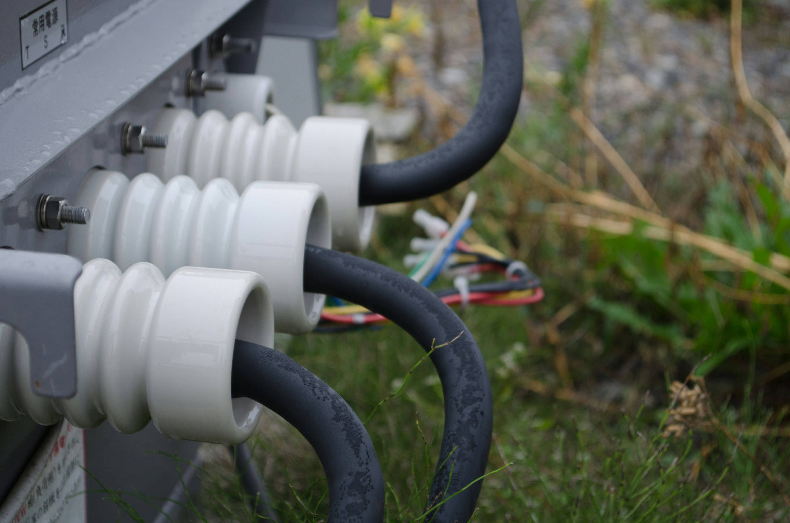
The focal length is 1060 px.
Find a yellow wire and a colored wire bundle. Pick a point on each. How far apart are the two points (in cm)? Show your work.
Yellow wire: pixel (363, 309), depth ≈ 73.2 cm
Colored wire bundle: pixel (453, 268), depth ≈ 74.6 cm
Difference in the image plane ≈ 7.0 cm
Depth difference = 74.6 - 73.2 = 1.4 cm
Straight-line distance = sqrt(difference in the image plane^2 + depth difference^2) = sqrt(7.0^2 + 1.4^2) = 7.1 cm
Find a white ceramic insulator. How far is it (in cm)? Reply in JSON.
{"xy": [210, 231], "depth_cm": 54.1}
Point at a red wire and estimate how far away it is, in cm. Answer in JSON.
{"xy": [447, 301], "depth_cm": 69.6}
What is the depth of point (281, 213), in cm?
53.0
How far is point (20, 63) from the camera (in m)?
0.526
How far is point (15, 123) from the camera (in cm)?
50.9
